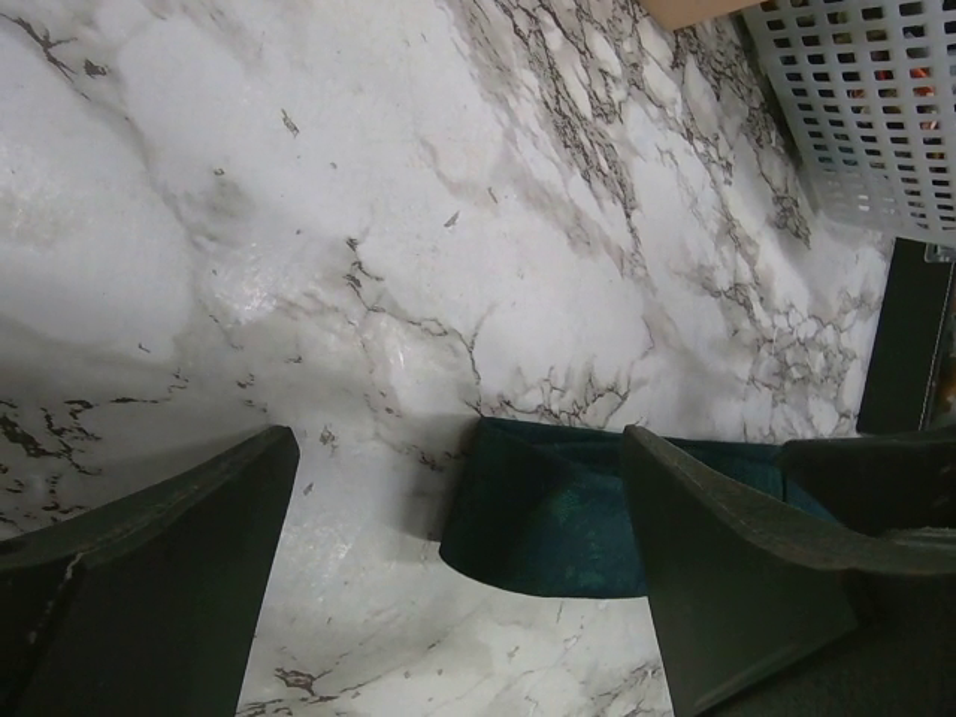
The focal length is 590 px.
Input: After going 30 cm forward, am I still short of the white basket at [861, 73]? Yes or no?
Output: no
Input: What's the horizontal offset of the white basket at [861, 73] from the tool tip in this view? Report lengths in centimetres.
Output: 17.7 to the right
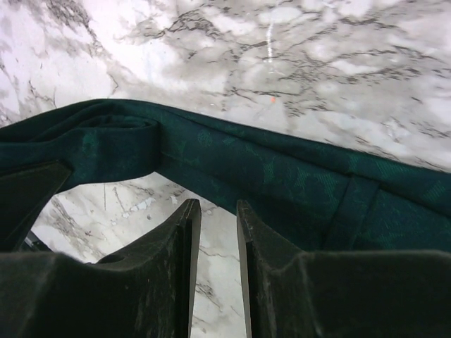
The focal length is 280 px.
Input: What's the horizontal offset of the fabric at [331, 197] from the tool tip in this view? Report lengths in centimetres.
Output: 6.0 to the right
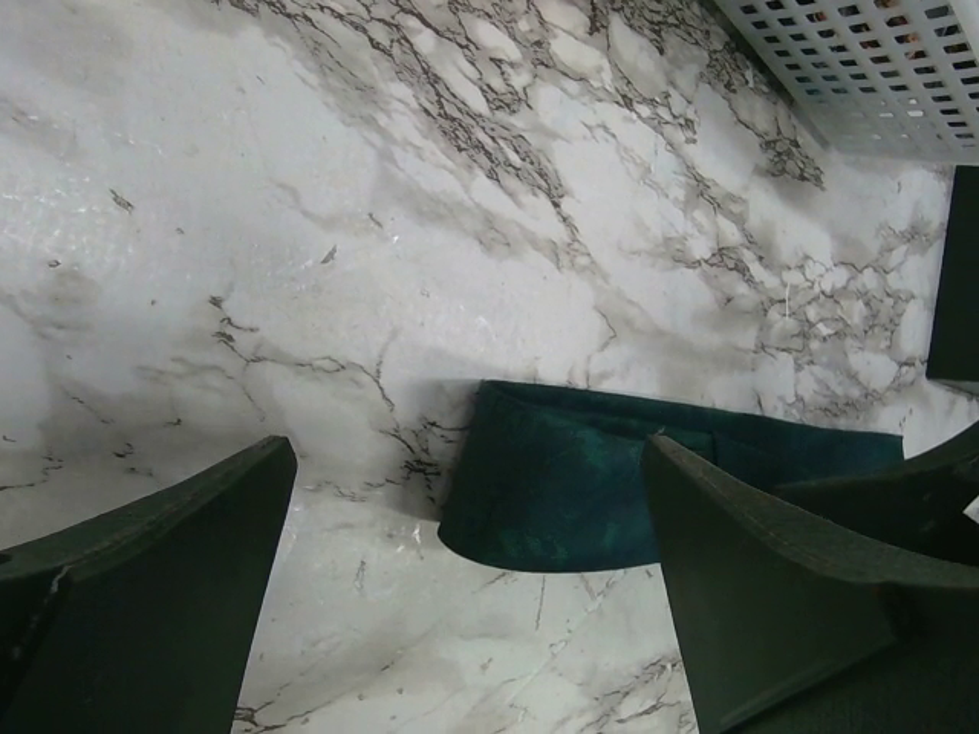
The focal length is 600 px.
Input: What's the horizontal offset of the fabric at [548, 490] from the tool tip in this view? Report lengths in centimetres.
Output: 2.3 to the right
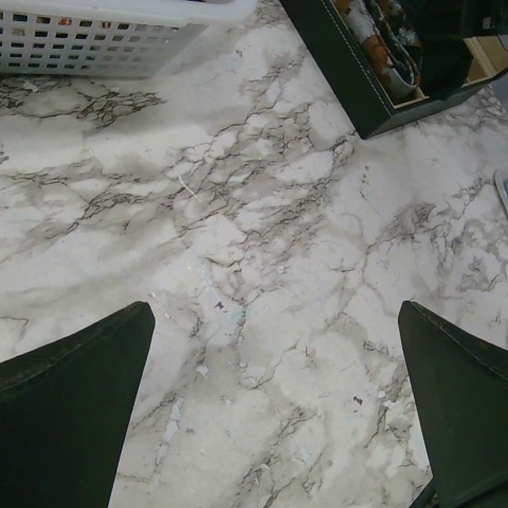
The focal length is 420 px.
Input: What's the horizontal offset of the black box at [374, 115] from the tool tip in this view? Report lengths in centimetres.
Output: 8.8 to the right
